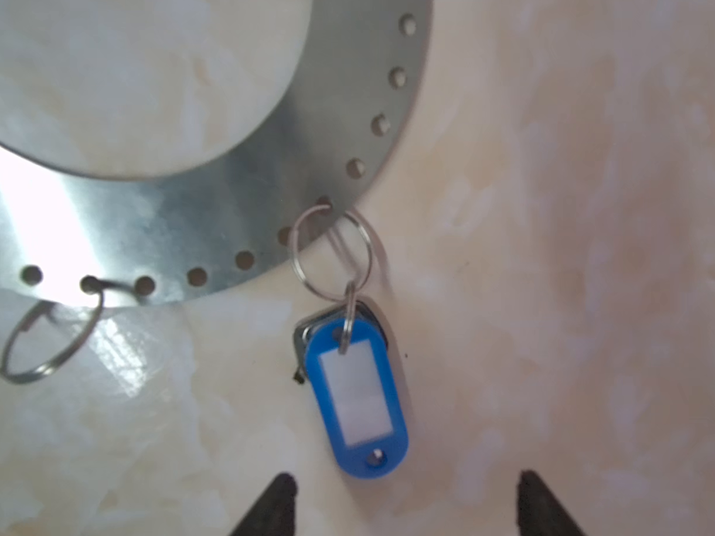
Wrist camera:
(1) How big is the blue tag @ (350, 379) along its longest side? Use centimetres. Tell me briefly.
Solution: About 4.8 cm, I think.
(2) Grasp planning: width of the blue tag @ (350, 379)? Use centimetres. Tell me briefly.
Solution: Close to 2.2 cm.
